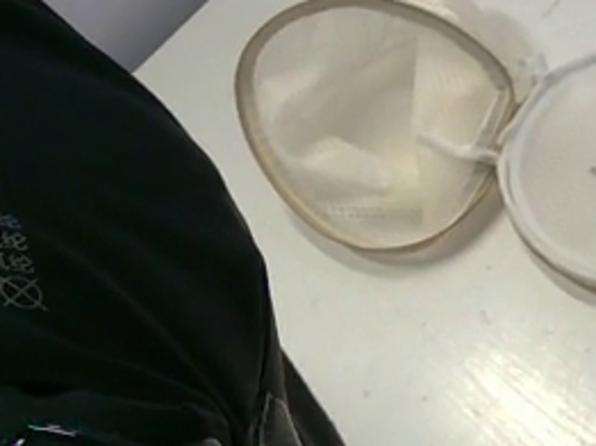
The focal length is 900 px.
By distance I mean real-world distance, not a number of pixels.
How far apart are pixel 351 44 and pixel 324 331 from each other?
176mm

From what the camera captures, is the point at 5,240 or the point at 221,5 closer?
the point at 5,240

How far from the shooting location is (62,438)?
9.7cm

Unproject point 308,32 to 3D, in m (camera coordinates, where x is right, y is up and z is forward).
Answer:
(0.006, 0.115, 0.561)

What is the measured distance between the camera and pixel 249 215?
62.8 centimetres

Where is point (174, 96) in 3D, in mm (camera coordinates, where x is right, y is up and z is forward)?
(-103, 103, 752)

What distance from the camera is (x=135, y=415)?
0.103 m

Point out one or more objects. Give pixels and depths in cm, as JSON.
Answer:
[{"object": "laundry bag", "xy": [371, 130], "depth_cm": 56.8}]

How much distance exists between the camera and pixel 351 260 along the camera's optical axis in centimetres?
56.1

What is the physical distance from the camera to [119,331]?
0.115 meters

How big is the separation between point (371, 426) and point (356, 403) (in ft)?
0.061

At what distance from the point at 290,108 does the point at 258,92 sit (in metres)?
0.023

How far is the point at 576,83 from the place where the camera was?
53.2 cm

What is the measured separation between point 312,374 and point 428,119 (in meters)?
0.165

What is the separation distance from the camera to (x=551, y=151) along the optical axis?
0.515 metres

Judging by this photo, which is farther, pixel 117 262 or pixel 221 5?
pixel 221 5

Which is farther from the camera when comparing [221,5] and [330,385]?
[221,5]

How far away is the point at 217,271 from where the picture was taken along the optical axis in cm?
13.5
